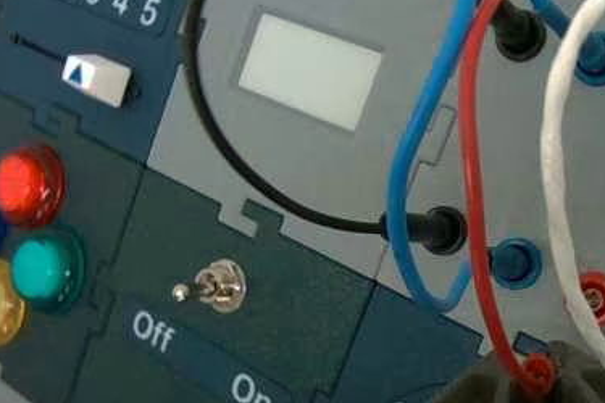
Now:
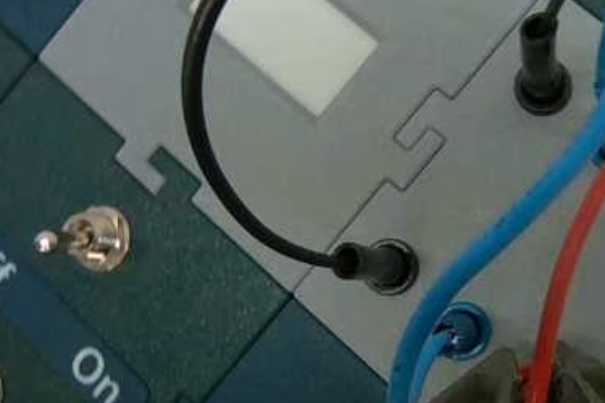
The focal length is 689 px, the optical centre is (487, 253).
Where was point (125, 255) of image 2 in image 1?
[245, 293]
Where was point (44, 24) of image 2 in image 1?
[143, 138]
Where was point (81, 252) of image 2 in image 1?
[211, 298]
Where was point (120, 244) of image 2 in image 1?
[239, 286]
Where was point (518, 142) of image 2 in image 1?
[514, 90]
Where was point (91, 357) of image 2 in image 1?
[243, 380]
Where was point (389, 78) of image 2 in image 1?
[397, 78]
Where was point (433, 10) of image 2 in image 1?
[414, 10]
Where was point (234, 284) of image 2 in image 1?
[330, 287]
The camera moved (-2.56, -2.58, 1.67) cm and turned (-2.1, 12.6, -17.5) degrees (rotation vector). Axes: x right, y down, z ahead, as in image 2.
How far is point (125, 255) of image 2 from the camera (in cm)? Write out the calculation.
In image 1: (245, 293)
Lens distortion: small
With the camera's turn undone = (245, 293) rotated by (2.1, -12.6, 17.5) degrees = (63, 163)
Parallax in y = 163 - 255 = -92 px
Pixels from centre = 163 - 253 = -90 px
Depth = (focal length × move down - pixels from centre × move ahead) / parallax = (689 × (-2.58) - (-90) × 1.67) / (-92) = (-1777.62 - (-150.3)) / (-92) = -1627.32 / (-92) = 17.7 cm
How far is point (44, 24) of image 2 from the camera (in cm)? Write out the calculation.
In image 1: (143, 138)
Lens distortion: small
With the camera's turn undone = (143, 138) rotated by (2.1, -12.6, 17.5) degrees = (-9, -46)
Parallax in y = -46 - 24 = -70 px
Pixels from centre = -46 - 253 = -299 px
Depth = (focal length × move down - pixels from centre × move ahead) / parallax = (689 × (-2.58) - (-299) × 1.67) / (-70) = (-1777.62 - (-499.33)) / (-70) = -1278.29 / (-70) = 18.3 cm
